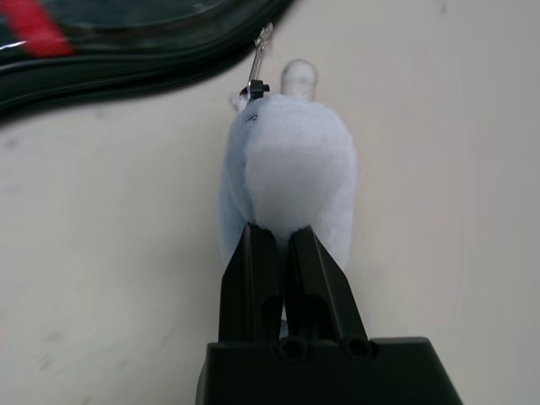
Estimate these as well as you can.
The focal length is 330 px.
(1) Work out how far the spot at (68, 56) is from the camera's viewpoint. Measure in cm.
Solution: Roughly 15.8 centimeters from the viewpoint.
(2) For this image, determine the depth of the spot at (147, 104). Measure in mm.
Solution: 171 millimeters from the camera.
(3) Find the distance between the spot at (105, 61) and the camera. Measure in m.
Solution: Maybe 0.162 meters.
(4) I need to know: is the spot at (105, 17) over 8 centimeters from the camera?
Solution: Yep
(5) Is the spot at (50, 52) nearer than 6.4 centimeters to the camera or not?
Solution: Nope
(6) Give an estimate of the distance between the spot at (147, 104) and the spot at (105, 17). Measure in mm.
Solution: My estimate is 44 millimeters.
